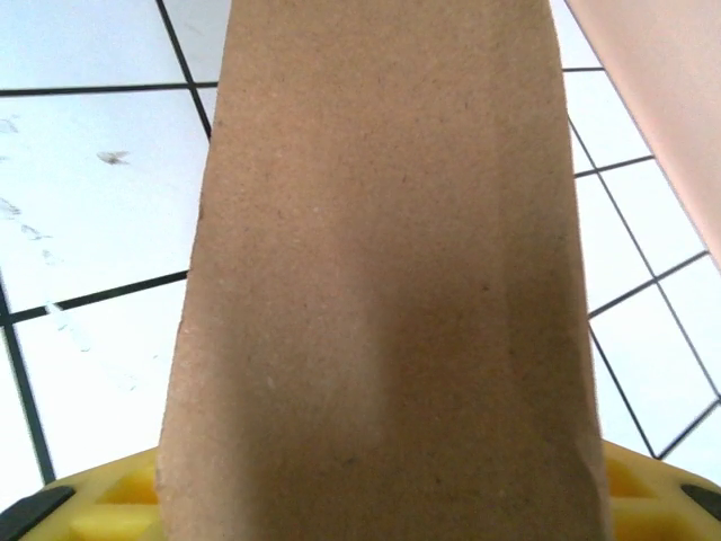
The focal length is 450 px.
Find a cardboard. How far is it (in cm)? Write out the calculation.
Position in the image: (372, 283)
Opposite edges: (190, 270), (582, 270)
Size in pixels = 582 − 190 = 392 px
Actual size ≈ 5.1 cm
Distance from the camera = focal length × actual size / size in pixels = 450 × 5.1 / 392 = 5.9 cm
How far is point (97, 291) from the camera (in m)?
0.18
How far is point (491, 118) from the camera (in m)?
0.06
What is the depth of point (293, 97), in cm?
6.6
